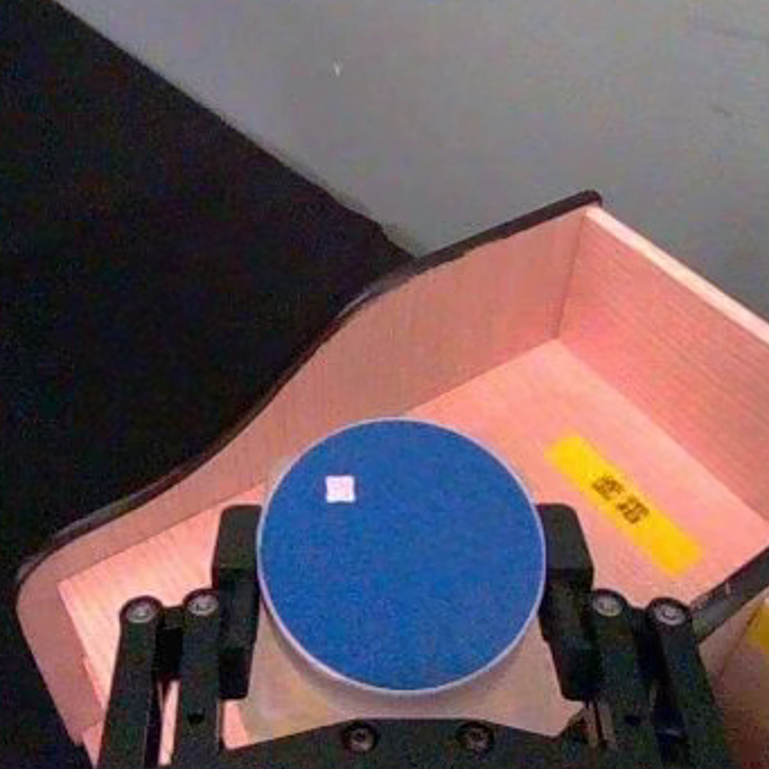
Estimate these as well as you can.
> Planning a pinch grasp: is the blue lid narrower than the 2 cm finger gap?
Nope
